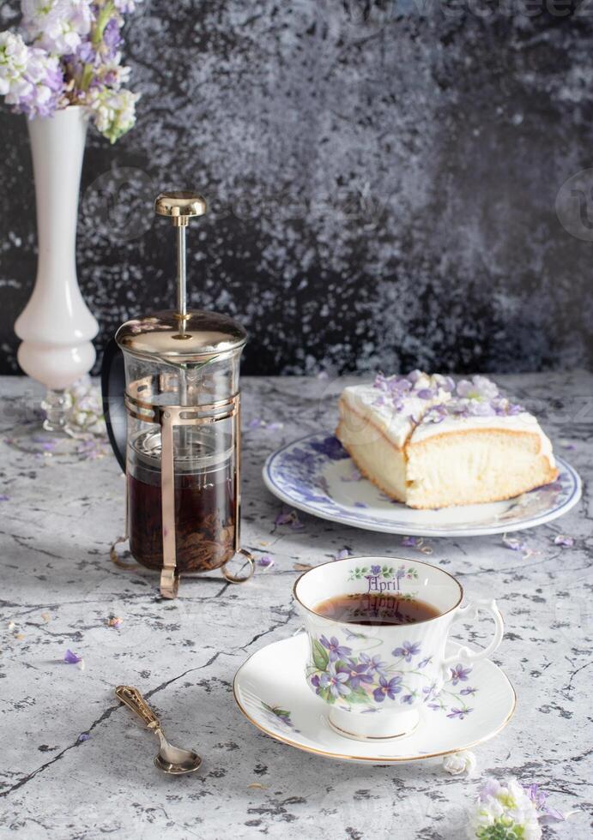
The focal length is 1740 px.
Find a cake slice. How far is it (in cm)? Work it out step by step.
Location: (444, 441)
Opposite edges: (341, 420), (553, 463)
Apparent size = sqrt((553 - 341)^2 + (463 - 420)^2) = 216 px
Physical size ≈ 14.1 cm
Distance from the camera = focal length * physical size / apparent size = 1740 * 14.1 / 216 = 113.6 cm
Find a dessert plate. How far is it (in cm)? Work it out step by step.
Location: (374, 510)
Opposite edges: (263, 477), (565, 513)
Apparent size = sqrt((565 - 263)^2 + (513 - 477)^2) = 304 px
Physical size ≈ 19.5 cm
Distance from the camera = focal length * physical size / apparent size = 1740 * 19.5 / 304 = 111.6 cm
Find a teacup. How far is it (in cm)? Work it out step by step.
Location: (384, 653)
Opposite edges: (333, 727), (432, 566)
Apparent size = sqrt((432 - 333)^2 + (727 - 566)^2) = 189 px
Physical size ≈ 9.3 cm
Distance from the camera = focal length * physical size / apparent size = 1740 * 9.3 / 189 = 85.6 cm
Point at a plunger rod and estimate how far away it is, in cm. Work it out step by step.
Location: (181, 272)
Opposite edges: (180, 225), (182, 327)
Apparent size = sqrt((182 - 180)^2 + (327 - 225)^2) = 102 px
Physical size ≈ 5.9 cm
Distance from the camera = focal length * physical size / apparent size = 1740 * 5.9 / 102 = 100.6 cm
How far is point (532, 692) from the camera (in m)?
0.913
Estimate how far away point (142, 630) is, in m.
0.969
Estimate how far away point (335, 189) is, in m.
1.393
